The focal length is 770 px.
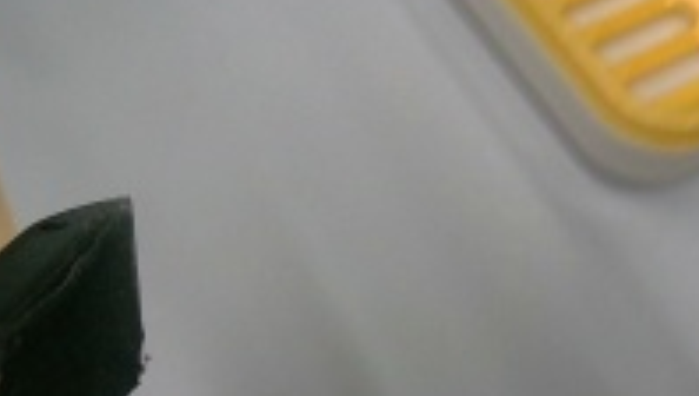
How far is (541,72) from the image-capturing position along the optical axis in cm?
23.1

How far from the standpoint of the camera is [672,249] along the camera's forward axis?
8.90 inches

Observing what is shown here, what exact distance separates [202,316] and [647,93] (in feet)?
0.506

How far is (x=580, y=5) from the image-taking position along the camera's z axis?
0.260 m

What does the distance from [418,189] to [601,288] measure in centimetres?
6.1

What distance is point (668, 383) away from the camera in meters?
0.207

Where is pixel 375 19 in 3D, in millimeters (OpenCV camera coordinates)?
(9, -62, 266)

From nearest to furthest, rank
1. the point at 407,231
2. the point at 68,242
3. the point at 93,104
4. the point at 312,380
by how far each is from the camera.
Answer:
1. the point at 68,242
2. the point at 312,380
3. the point at 407,231
4. the point at 93,104

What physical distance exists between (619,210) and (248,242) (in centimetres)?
11.2

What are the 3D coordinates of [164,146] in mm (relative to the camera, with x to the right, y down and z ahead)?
(-58, -16, 241)

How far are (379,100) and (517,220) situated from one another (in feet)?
0.195

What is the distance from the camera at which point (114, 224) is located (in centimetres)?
8.1

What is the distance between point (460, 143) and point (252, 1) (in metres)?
0.090

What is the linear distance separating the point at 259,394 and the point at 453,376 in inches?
2.06

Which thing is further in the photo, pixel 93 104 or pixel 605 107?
pixel 93 104

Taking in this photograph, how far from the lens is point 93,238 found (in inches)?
3.04

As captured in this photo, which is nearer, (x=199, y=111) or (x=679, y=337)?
(x=679, y=337)

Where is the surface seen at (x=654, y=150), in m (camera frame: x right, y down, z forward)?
(0.083, -0.013, 0.207)

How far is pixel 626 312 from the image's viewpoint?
0.216 m

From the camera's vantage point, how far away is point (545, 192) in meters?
0.235

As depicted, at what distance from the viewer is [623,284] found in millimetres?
221

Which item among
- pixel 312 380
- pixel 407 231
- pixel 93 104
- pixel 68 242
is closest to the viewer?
pixel 68 242

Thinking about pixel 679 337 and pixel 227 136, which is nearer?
pixel 679 337
